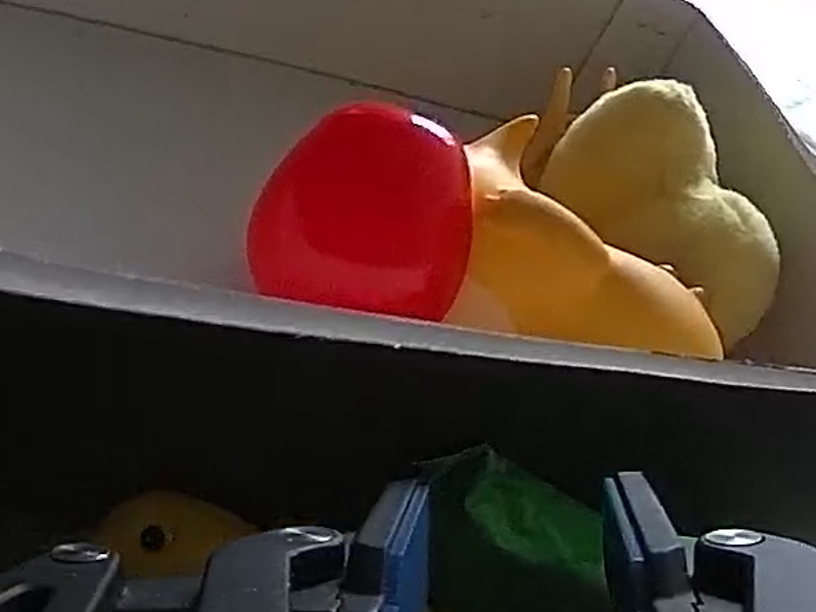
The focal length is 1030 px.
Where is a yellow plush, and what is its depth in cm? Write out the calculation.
Position in the image: (633, 164)
Endpoints: (582, 110), (778, 278)
Apparent size = √((778 − 582)² + (278 − 110)²) = 258 px
True size ≈ 7.2 cm
Depth = focal length × true size / apparent size = 1030 × 7.2 / 258 = 28.7 cm
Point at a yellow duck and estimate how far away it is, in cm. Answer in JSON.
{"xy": [167, 537], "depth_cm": 15.9}
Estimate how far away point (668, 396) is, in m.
0.185
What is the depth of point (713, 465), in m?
0.207
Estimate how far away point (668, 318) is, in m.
0.237
